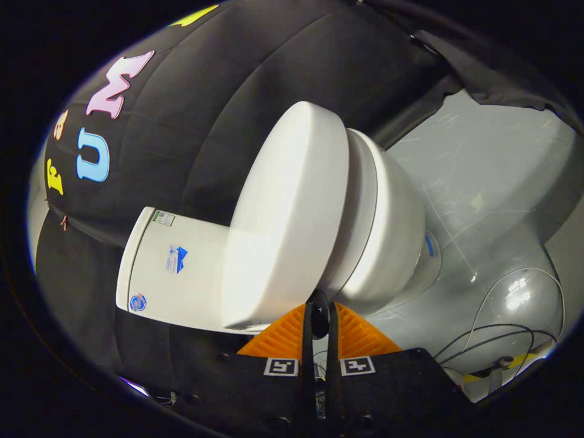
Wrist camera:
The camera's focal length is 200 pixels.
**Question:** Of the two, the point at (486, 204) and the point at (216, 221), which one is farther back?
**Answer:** The point at (216, 221)

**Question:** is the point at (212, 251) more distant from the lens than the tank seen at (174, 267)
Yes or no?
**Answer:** Yes

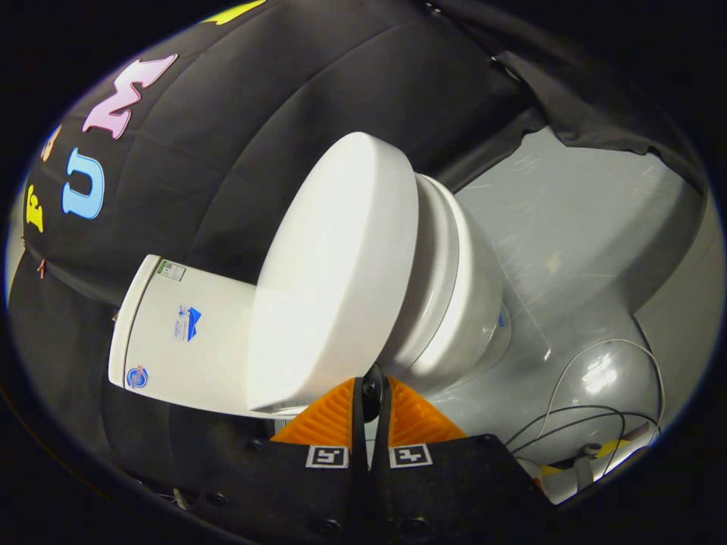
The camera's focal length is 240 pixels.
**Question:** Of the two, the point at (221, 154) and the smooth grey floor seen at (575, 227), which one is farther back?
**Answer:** The point at (221, 154)

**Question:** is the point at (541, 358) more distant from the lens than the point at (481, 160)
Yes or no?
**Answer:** No

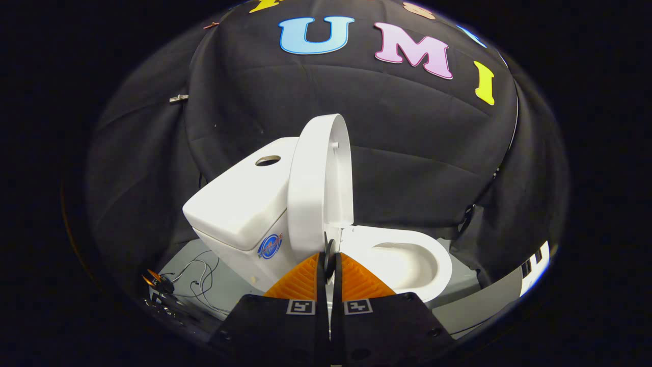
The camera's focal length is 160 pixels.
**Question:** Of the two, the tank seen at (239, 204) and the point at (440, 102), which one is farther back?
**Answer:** The point at (440, 102)

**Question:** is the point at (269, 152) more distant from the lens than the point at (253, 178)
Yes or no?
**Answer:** Yes

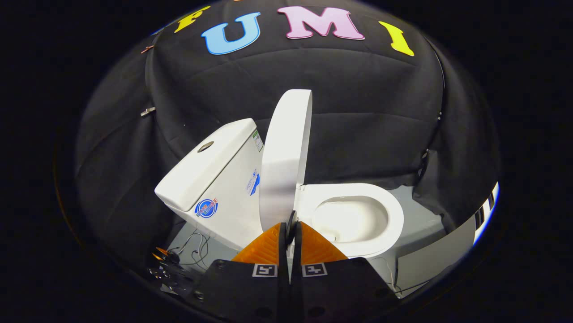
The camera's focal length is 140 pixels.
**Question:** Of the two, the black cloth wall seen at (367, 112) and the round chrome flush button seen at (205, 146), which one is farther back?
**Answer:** The black cloth wall

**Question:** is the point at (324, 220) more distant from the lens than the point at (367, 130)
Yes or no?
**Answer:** No

